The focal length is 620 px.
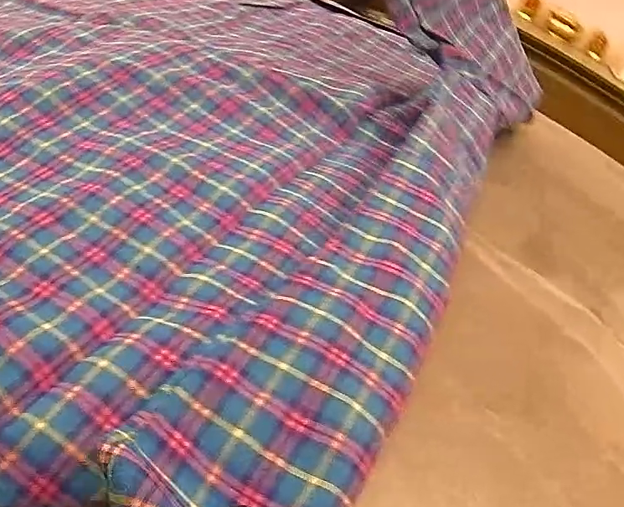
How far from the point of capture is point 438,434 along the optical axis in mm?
233

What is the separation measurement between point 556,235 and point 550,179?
118 millimetres

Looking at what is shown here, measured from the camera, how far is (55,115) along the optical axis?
298 mm

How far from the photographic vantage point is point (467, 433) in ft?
0.784

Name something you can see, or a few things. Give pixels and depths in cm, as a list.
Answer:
- grey marble table [597,397]: 29.3 cm

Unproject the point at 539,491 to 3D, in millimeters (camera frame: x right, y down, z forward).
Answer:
(95, 89, 227)

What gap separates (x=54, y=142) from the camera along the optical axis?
281 millimetres

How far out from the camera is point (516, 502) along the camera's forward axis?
0.218m

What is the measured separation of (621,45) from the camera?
1697mm

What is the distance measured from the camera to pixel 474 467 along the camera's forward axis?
0.739 feet

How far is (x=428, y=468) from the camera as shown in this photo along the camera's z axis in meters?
0.217

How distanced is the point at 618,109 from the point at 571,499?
1554 mm

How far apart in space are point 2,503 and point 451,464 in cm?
15.8

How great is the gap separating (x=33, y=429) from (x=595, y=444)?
240 mm

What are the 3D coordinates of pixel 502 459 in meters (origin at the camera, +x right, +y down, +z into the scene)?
(0.079, 0.078, 0.234)
